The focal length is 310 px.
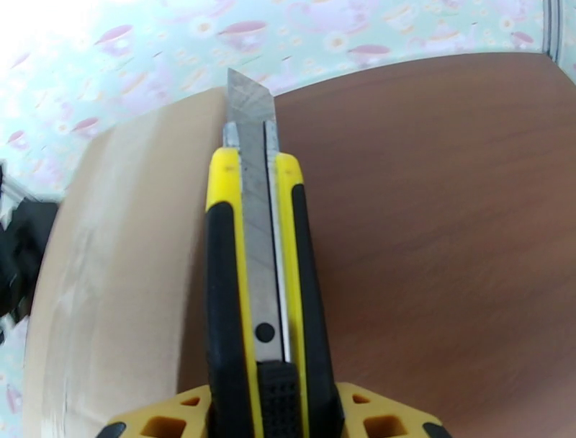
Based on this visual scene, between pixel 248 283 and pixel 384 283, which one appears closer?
pixel 248 283

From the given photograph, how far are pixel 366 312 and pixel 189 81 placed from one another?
403mm

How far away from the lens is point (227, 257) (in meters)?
0.07

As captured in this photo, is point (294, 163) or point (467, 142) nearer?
point (294, 163)

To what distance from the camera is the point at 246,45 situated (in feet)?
1.18

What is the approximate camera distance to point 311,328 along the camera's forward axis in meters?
0.07

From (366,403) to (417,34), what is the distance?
1.568ft

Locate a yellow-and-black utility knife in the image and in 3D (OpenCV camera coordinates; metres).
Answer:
(262, 288), at (-0.004, 0.012, 0.074)

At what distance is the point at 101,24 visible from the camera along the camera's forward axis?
28.0 centimetres

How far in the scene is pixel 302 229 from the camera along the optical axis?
0.08 meters

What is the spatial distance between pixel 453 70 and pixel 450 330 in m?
0.34

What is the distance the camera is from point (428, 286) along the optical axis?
0.22 m

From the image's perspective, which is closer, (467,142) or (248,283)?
(248,283)

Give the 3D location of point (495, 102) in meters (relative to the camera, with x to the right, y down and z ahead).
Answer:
(0.264, -0.167, 0.259)

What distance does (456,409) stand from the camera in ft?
0.54

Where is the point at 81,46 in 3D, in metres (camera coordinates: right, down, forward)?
(-0.294, -0.291, 0.300)

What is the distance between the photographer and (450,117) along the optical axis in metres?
0.28
